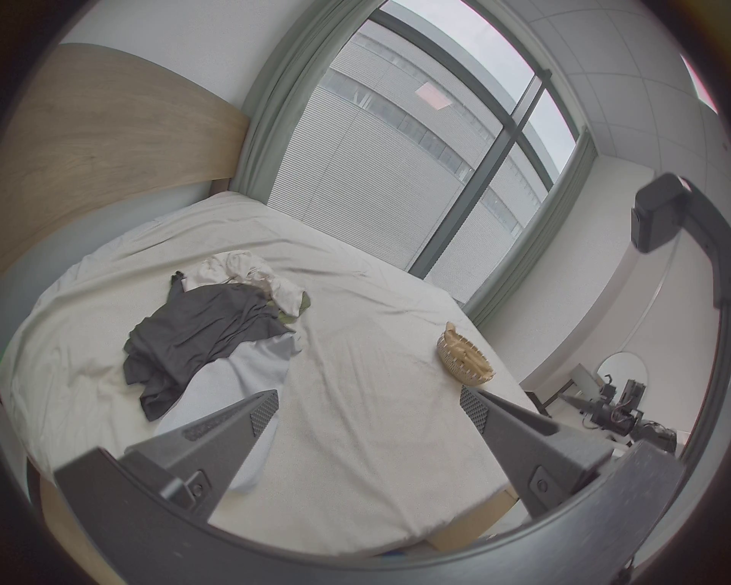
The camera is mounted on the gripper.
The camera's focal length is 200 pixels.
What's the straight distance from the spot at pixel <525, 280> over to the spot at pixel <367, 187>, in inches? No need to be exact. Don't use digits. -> Seventy-three inches.
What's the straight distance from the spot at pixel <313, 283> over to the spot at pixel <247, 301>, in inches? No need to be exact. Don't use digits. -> Twelve inches.
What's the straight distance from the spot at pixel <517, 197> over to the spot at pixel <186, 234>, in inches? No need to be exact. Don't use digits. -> Ninety-one inches.
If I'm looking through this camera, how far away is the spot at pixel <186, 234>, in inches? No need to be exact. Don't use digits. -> Twenty inches.
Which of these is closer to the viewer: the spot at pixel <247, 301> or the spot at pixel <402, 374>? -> The spot at pixel <247, 301>.
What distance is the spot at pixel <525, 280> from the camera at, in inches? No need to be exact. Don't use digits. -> Sixty-nine inches.
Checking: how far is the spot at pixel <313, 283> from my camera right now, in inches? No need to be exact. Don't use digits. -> Twenty-eight inches.
